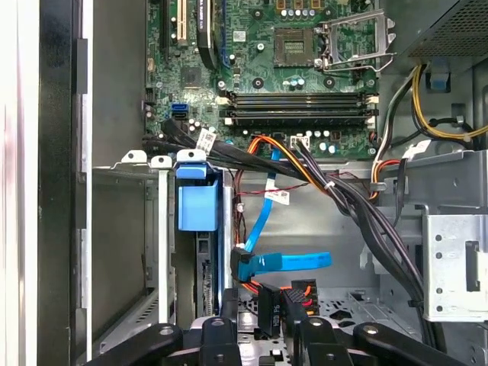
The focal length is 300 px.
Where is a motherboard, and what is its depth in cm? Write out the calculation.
Position in the image: (236, 66)
Edges: (146, 79), (377, 79)
Size in pixels = 377 - 146 = 231 px
True size ≈ 24.4 cm
Depth = focal length * true size / size in pixels = 300 * 24.4 / 231 = 31.7 cm
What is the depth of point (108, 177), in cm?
24.2
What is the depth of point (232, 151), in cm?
25.2
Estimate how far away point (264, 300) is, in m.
0.160
